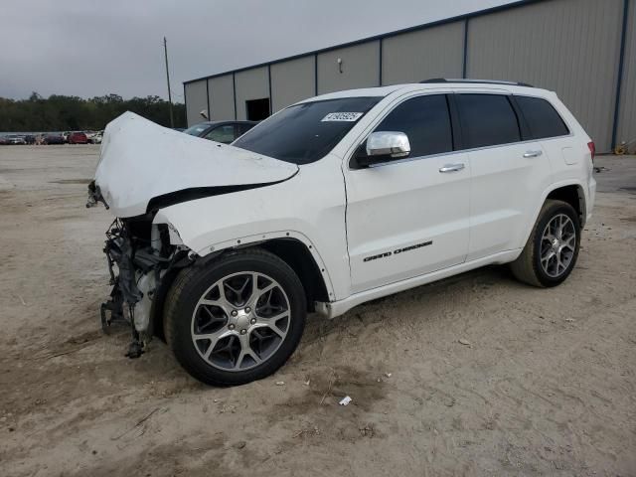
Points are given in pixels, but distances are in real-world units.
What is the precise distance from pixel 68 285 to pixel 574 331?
4606mm

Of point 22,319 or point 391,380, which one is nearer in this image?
point 391,380

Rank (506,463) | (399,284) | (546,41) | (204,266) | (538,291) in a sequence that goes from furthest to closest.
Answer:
(546,41) → (538,291) → (399,284) → (204,266) → (506,463)

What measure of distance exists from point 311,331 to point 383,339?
57 centimetres

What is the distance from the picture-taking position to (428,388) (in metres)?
3.18

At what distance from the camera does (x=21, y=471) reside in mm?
2494

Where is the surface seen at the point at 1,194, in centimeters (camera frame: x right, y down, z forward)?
(-777, -109, 1280)

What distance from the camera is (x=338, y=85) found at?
2961cm

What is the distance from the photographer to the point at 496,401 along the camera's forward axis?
300 centimetres

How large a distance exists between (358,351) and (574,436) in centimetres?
148

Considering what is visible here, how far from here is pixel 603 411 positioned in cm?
288

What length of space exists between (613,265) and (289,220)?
410 centimetres

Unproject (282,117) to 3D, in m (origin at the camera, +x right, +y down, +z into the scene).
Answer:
(-0.30, -1.04, 4.48)

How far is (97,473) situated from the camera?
2475 millimetres

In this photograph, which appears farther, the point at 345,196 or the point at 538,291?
the point at 538,291

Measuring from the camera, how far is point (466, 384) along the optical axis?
3.21m

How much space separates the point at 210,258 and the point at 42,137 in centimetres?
6595

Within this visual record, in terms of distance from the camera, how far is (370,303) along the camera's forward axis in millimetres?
4578

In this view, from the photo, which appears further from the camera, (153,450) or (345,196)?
(345,196)

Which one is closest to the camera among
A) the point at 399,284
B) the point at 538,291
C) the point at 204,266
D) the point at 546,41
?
the point at 204,266

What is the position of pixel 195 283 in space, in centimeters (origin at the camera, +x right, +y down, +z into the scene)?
(-69, 26, 294)

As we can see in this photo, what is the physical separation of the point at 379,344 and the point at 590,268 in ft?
9.70

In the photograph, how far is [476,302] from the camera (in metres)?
4.59
